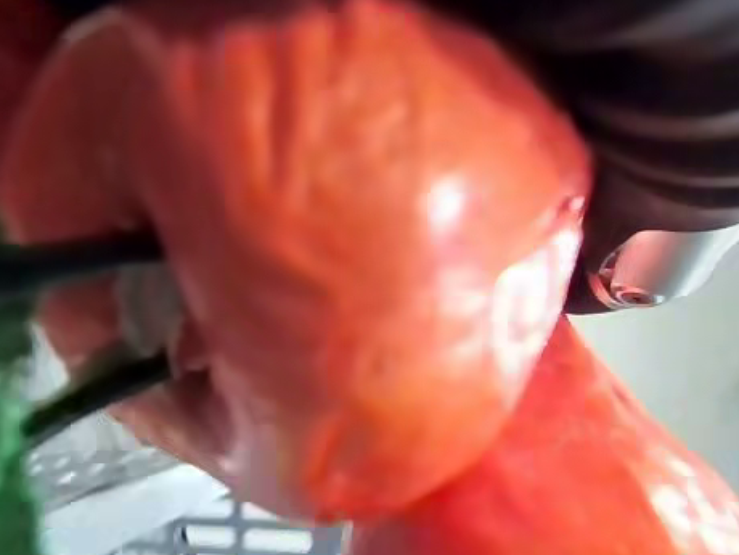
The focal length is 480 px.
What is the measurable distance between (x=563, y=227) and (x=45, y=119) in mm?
68

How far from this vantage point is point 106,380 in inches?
2.39

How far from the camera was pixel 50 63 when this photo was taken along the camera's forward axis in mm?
60

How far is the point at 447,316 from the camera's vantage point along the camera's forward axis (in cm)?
5.4

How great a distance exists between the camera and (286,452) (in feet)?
0.191

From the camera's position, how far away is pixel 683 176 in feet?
0.216

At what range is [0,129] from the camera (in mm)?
67

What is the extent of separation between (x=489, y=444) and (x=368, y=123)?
4.1 cm

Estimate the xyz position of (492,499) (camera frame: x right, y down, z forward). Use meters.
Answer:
(0.014, 0.026, 0.057)

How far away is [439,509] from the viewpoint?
5.7cm

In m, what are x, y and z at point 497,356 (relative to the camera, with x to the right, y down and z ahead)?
(0.015, 0.009, 0.057)

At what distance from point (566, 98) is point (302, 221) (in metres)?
0.037

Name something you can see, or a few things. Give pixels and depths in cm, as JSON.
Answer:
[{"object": "carrots", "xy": [342, 222], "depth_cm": 4.9}]

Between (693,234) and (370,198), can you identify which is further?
(693,234)

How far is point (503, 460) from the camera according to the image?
61 mm

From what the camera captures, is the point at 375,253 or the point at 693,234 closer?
the point at 375,253

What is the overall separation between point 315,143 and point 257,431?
0.116 feet
